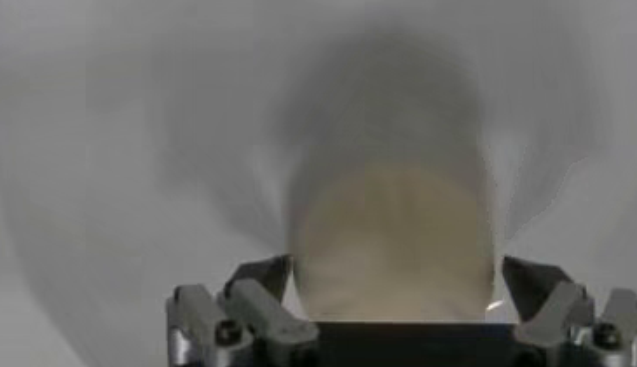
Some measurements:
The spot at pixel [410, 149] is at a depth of 9.7 inches.
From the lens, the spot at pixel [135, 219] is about 9.6 inches away.
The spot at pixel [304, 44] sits 9.3 inches from the camera.
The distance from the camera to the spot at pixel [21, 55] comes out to 8.9 inches.
